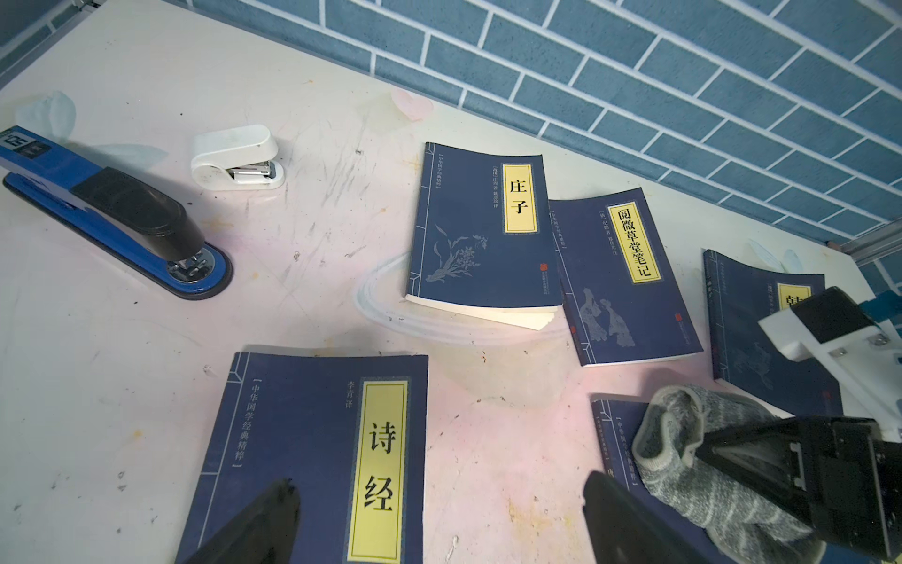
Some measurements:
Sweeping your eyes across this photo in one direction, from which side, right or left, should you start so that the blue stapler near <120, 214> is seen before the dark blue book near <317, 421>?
left
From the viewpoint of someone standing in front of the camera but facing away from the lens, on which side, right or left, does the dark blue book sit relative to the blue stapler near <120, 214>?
right
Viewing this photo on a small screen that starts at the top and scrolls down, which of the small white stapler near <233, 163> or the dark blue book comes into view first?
the small white stapler
